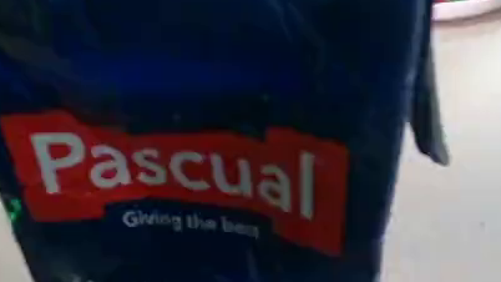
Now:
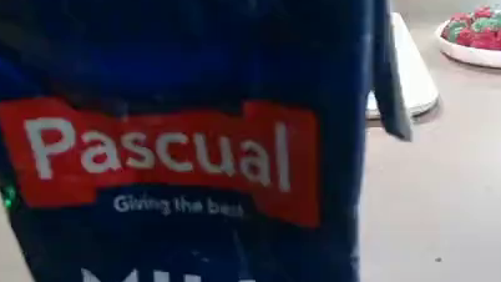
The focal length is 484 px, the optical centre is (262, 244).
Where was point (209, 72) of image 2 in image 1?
moved
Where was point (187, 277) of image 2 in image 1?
moved
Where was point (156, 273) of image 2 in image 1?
moved
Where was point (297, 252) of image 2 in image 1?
moved
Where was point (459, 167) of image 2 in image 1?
hidden
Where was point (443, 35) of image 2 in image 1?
out of view
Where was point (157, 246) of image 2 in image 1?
moved
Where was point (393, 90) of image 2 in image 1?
on the gripper
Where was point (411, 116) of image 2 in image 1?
hidden
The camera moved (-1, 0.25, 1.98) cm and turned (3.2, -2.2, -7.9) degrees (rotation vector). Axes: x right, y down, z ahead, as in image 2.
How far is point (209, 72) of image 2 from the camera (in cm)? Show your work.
Match in image 1: it moved, so can't triangulate
Depth ≈ 6.0 cm
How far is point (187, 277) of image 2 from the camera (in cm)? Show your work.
Match in image 1: it moved, so can't triangulate
Depth ≈ 7.7 cm
